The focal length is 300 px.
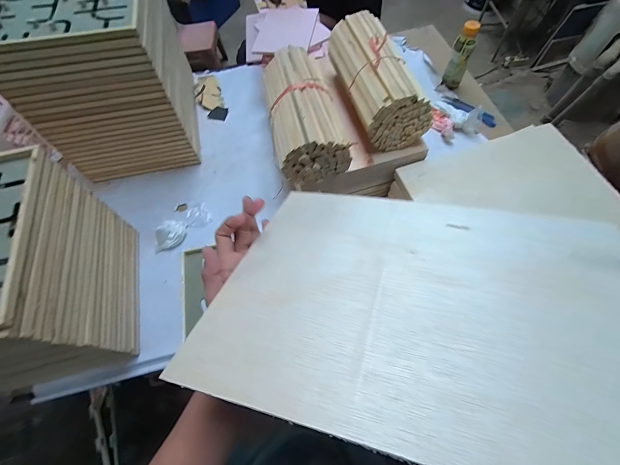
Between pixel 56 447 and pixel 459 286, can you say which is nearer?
pixel 459 286

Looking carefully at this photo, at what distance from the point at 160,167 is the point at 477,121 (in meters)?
0.895

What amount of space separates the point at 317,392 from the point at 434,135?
0.848 meters

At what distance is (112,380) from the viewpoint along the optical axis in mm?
624

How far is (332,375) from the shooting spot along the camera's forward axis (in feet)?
0.757

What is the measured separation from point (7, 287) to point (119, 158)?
0.509 metres

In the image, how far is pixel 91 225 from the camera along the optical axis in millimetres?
587

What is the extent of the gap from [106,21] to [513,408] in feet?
2.787

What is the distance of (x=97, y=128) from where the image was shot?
0.716 m

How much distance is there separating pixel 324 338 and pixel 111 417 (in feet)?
4.055

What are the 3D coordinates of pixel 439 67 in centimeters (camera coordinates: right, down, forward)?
(48.8, -62.2, 112.9)

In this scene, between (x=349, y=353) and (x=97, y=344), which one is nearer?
(x=349, y=353)

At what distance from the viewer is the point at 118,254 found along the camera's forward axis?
653 millimetres

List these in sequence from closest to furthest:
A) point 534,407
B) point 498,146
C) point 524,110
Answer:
point 534,407 < point 498,146 < point 524,110

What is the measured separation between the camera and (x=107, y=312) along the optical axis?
561mm

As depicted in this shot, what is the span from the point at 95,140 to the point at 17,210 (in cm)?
36.6

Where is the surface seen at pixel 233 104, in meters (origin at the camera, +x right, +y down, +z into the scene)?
(-0.255, -0.427, 0.998)

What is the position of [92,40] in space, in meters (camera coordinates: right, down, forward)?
(-0.393, -0.347, 0.541)

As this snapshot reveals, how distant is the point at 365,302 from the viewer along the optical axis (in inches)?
11.17

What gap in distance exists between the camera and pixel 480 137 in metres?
0.851

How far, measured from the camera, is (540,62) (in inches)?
79.57

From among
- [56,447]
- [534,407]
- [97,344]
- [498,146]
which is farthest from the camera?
[56,447]

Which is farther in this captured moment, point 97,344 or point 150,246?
point 150,246
